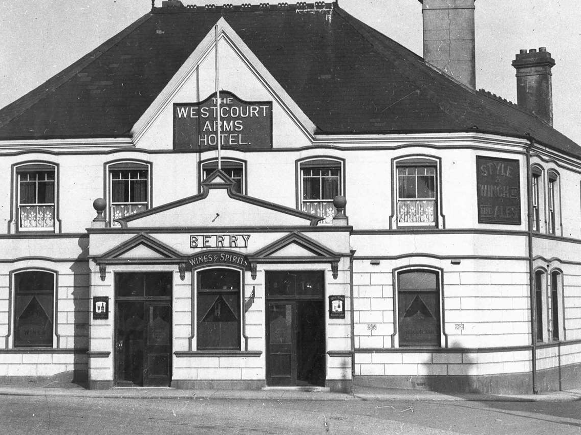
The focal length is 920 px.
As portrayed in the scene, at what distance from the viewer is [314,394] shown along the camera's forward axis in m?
23.9

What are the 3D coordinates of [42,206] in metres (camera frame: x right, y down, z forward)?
(-7.60, -0.34, 27.98)

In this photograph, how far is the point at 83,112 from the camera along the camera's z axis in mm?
28659

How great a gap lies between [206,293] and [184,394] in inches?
117

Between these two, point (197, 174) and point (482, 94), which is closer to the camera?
point (197, 174)

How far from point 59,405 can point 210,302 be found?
5552 millimetres

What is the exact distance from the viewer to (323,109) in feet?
92.4

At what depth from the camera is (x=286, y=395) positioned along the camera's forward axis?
77.1 ft

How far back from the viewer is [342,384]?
80.5ft

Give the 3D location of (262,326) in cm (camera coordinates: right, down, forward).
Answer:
(-76, 295, 2481)

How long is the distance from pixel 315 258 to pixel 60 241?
8.19 meters

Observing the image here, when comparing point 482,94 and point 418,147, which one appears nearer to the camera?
point 418,147

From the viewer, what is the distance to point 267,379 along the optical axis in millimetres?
24998

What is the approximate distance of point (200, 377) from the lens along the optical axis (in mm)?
24825

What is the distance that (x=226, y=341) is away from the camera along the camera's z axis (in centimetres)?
2506

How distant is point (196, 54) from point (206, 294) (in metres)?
7.58

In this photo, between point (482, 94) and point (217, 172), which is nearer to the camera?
point (217, 172)

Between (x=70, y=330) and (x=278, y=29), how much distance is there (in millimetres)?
12330

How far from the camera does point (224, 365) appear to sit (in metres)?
24.8

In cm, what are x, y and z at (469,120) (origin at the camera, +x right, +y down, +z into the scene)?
(534, -289, 2739)

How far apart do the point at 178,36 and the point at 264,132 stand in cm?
600
